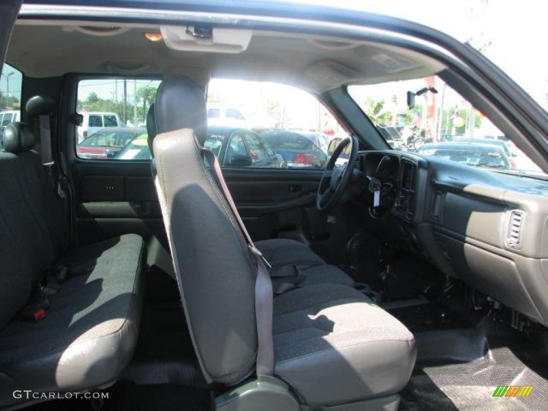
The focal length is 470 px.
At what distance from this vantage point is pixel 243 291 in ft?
4.56

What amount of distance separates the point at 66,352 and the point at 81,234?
5.79 ft

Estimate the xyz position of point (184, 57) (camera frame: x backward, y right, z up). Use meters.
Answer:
(-2.79, -0.53, 0.88)

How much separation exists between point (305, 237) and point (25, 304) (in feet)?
6.07

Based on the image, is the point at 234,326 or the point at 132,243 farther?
the point at 132,243

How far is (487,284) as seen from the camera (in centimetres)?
198

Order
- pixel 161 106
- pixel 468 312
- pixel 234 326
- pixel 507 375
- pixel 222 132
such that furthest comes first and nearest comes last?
1. pixel 222 132
2. pixel 468 312
3. pixel 507 375
4. pixel 161 106
5. pixel 234 326

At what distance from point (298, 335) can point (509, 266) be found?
32.3 inches

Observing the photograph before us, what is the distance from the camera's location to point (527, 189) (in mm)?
1779

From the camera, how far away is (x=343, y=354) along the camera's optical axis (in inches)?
58.3

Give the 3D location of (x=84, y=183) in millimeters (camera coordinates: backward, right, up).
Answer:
(-3156, -1277, 149)

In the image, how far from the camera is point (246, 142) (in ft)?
11.0

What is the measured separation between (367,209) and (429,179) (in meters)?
0.66

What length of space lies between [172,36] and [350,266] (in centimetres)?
211

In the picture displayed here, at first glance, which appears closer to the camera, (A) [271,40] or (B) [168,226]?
(B) [168,226]

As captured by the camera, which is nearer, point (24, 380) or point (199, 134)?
point (24, 380)

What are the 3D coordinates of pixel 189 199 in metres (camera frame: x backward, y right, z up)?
(-1.36, -0.24, 0.02)

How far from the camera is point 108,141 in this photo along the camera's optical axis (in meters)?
3.23

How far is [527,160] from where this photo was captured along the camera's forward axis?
1.64m

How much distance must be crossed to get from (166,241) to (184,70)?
110 cm

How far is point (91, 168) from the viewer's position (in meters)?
3.17

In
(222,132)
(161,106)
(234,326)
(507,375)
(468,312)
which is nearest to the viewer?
(234,326)

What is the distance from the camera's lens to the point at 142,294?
2174 millimetres
